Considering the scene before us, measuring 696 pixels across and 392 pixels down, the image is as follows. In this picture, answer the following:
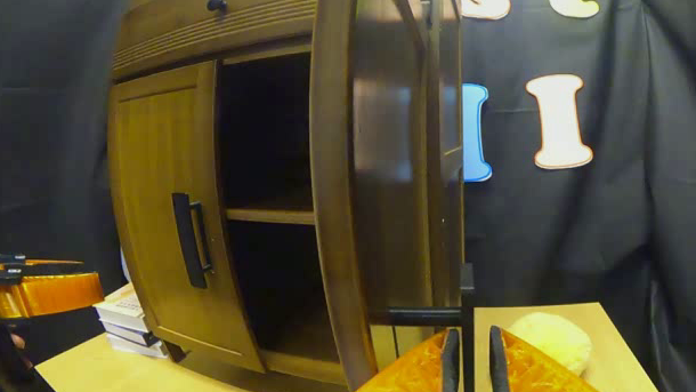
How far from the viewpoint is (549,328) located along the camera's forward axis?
519 mm

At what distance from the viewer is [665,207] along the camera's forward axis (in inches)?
26.59

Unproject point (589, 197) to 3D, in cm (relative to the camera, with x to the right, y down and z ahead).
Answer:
(68.6, 1.1, 88.6)

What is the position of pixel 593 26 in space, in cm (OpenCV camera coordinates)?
(72.6, -61.5, 83.8)

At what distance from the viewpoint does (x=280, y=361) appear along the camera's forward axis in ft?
1.790

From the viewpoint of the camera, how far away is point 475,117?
0.971 m

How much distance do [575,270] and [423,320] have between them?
40.70 inches

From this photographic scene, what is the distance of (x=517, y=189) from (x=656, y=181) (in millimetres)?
411

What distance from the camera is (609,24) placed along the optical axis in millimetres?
813

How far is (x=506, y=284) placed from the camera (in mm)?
1020

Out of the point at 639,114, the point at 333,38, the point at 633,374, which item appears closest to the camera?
the point at 333,38

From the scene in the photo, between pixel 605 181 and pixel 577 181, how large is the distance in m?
0.085

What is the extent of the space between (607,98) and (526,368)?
1.097 meters

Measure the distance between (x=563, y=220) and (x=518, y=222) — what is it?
135mm

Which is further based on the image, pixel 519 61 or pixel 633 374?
pixel 519 61

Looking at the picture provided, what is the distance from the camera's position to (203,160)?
0.476m

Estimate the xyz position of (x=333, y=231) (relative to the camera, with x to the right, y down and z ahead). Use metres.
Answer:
(-0.004, 0.011, 0.106)

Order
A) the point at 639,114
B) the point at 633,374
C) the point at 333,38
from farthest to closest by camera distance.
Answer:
the point at 639,114
the point at 633,374
the point at 333,38

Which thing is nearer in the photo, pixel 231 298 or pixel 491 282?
pixel 231 298

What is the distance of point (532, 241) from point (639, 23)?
884 mm

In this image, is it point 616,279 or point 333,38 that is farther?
point 616,279

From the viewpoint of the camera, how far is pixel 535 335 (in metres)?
0.515

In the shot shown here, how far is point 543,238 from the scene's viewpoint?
0.957m
